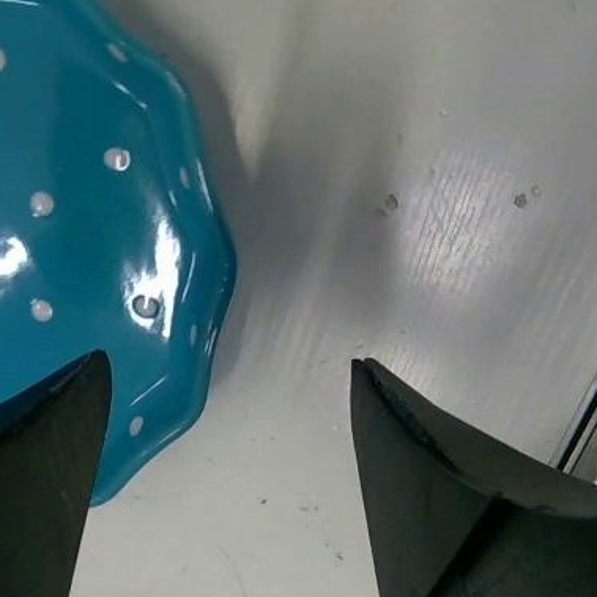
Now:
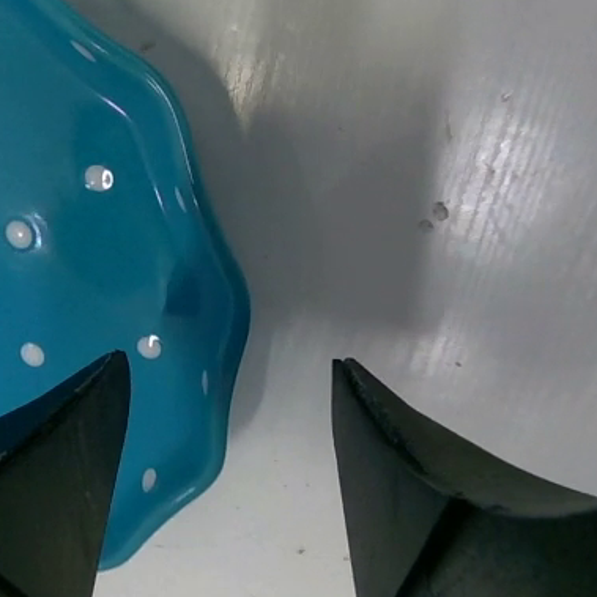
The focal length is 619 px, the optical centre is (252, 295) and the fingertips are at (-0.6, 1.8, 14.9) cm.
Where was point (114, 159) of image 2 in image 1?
[131, 144]
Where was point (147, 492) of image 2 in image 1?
[134, 435]
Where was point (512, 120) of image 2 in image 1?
[448, 132]
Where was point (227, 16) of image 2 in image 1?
[229, 36]
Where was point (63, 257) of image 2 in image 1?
[76, 225]
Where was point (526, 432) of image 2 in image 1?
[454, 393]
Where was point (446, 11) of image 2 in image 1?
[400, 45]
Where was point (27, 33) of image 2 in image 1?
[69, 36]
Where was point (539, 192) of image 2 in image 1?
[469, 191]
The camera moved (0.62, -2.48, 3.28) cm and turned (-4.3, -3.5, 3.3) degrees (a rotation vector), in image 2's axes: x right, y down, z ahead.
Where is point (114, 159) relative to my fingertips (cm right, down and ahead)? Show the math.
Match in image 1: (131, 144)
Lens distortion: small
Without the rotation = (131, 144) rotated by (4.3, 3.5, -3.3) degrees = (158, 102)
Shift in y = 102 − 159 = -57 px
Pixels from centre = 102 − 295 = -193 px
Depth = (focal length × move down − pixels from centre × move ahead) ÷ shift = (619 × (-2.48) − (-193) × 3.28) ÷ (-57) = (-1535.12 − (-633.04)) ÷ (-57) = -902.08 ÷ (-57) = 15.8 cm
Right of the camera = (x − centre x) × depth ÷ focal length = (114 − 252) × 15.8 ÷ 619 = -3.5 cm
Down from the camera = (y − centre y) × depth ÷ focal length = (159 − 295) × 15.8 ÷ 619 = -3.5 cm
Offset = (right, down, depth) − fingertips = (-3.5, -3.5, 15.8) − (-0.6, 1.8, 14.9) = (-2.9, -5.3, 0.9) cm
Between the fingers? no
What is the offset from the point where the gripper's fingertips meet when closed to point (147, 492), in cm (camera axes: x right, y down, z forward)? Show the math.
Match in image 1: (134, 435)
Lens distortion: small
Without the rotation = (134, 435) rotated by (4.3, 3.5, -3.3) degrees = (181, 391)
Shift in y = 391 − 492 = -101 px
Pixels from centre = 391 − 295 = 96 px
Depth = (focal length × move down − pixels from centre × move ahead) ÷ shift = (619 × (-2.48) − 96 × 3.28) ÷ (-101) = (-1535.12 − 314.88) ÷ (-101) = -1850 ÷ (-101) = 18.3 cm
Right of the camera = (x − centre x) × depth ÷ focal length = (147 − 252) × 18.3 ÷ 619 = -3.1 cm
Down from the camera = (y − centre y) × depth ÷ focal length = (492 − 295) × 18.3 ÷ 619 = 5.8 cm
Offset = (right, down, depth) − fingertips = (-3.1, 5.8, 18.3) − (-0.6, 1.8, 14.9) = (-2.5, 4.0, 3.4) cm
Between the fingers? no
